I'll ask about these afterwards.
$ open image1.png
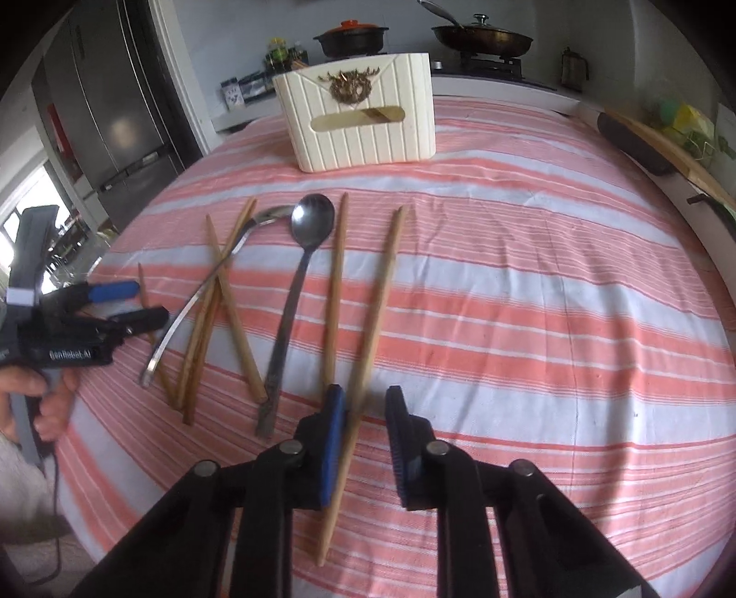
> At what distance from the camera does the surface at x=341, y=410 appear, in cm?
11.0 centimetres
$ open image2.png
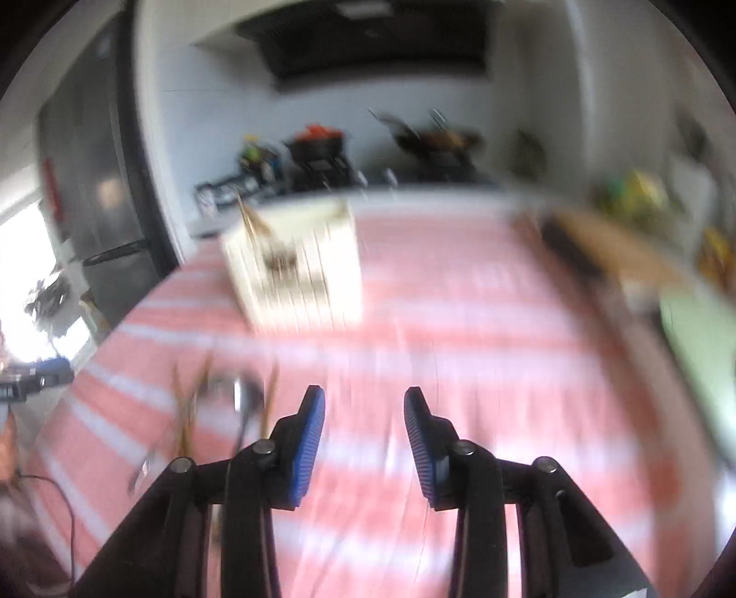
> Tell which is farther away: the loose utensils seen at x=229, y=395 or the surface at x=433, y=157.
the surface at x=433, y=157
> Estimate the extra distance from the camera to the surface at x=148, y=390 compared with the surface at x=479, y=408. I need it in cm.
5.1 centimetres
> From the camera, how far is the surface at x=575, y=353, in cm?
26.2 centimetres
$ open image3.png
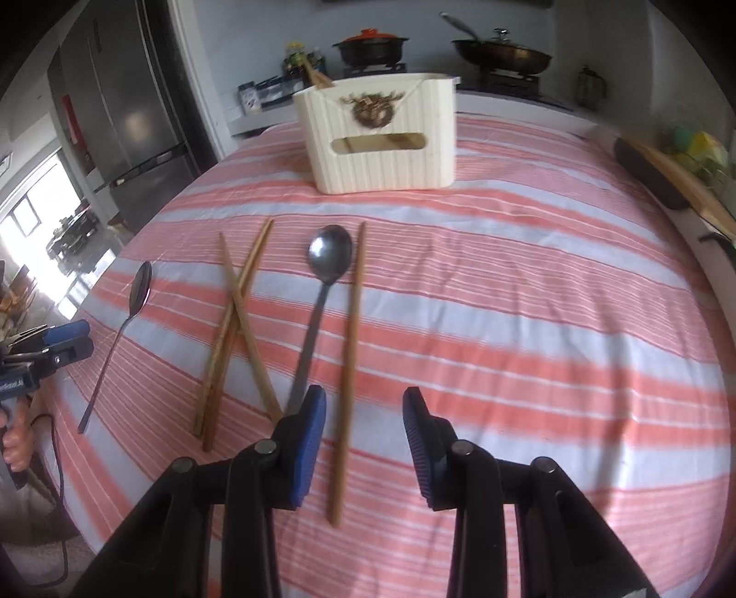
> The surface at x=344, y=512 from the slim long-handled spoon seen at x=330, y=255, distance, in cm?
17.2 centimetres
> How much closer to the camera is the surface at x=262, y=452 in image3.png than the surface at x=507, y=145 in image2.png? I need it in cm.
85.6 centimetres
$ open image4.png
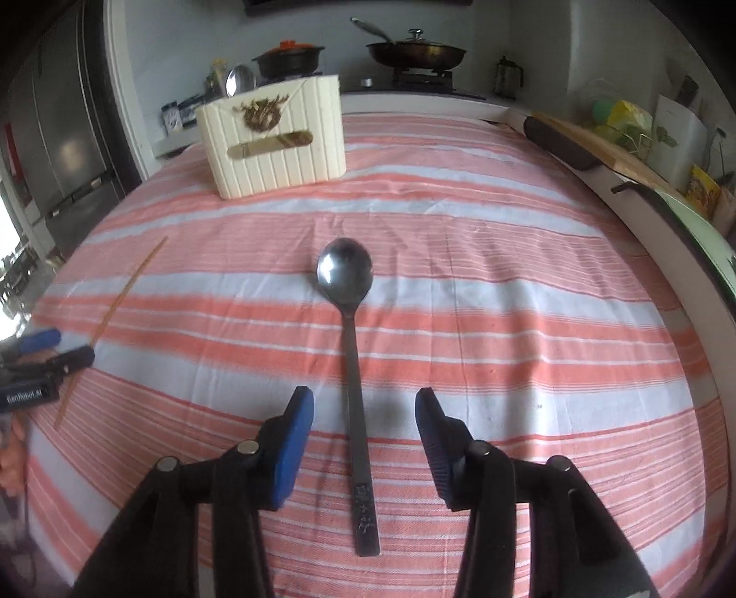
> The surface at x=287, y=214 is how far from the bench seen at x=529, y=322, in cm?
22.5 centimetres
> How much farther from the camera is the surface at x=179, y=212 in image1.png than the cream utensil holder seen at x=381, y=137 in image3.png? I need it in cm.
7.4 centimetres
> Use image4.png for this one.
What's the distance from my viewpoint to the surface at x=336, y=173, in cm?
29.2 centimetres
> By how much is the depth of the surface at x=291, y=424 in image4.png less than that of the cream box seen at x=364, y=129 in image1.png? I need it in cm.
15.6 centimetres
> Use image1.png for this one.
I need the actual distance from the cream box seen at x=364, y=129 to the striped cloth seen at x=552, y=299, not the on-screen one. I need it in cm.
23.6 centimetres
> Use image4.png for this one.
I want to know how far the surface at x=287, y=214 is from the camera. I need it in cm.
25.1 centimetres
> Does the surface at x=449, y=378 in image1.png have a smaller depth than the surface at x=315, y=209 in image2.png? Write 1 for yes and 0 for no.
1
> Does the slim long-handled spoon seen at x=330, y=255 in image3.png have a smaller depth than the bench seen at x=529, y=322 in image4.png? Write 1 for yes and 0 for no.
0
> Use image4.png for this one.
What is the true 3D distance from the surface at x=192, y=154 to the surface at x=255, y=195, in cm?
42.9 centimetres
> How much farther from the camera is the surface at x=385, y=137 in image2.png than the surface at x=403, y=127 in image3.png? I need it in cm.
80.3 centimetres
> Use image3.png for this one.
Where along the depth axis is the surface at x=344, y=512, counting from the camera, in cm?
11.3 centimetres
